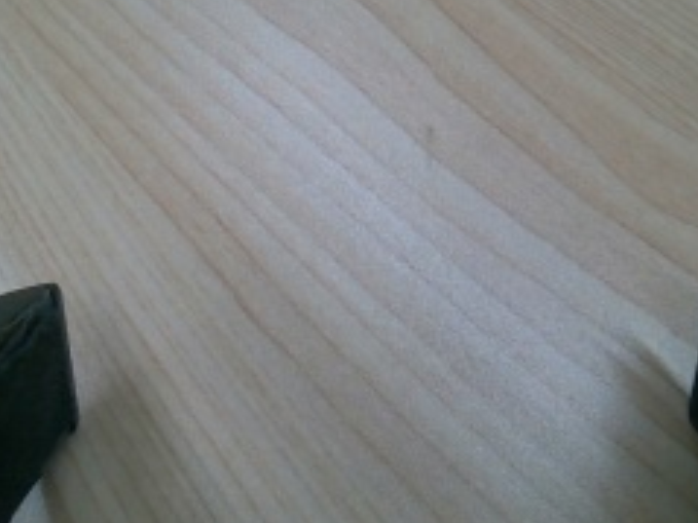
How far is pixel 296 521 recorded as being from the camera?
90mm

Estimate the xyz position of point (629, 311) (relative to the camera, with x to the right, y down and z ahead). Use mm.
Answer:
(46, 8, 107)

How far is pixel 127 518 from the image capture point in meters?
0.089

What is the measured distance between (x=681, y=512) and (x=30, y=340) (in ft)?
0.299

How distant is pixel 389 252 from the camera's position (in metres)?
0.110

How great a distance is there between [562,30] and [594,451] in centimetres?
8.6

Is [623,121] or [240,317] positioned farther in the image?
[623,121]

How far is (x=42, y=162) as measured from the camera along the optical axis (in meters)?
0.115

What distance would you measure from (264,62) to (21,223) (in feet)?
0.182

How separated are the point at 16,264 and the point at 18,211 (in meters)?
0.011

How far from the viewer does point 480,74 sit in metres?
0.128

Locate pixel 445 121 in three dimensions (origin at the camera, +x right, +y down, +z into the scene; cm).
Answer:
(1.8, -2.7, 12.3)

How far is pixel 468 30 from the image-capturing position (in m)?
0.133

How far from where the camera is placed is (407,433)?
0.316 ft

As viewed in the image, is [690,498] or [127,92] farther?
[127,92]

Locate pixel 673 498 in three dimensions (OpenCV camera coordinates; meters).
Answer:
(0.047, 0.034, 0.094)

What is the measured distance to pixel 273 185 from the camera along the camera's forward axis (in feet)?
0.375

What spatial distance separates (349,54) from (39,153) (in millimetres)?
63

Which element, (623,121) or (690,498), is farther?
(623,121)

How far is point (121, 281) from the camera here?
0.105 m

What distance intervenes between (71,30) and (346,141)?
0.064 m
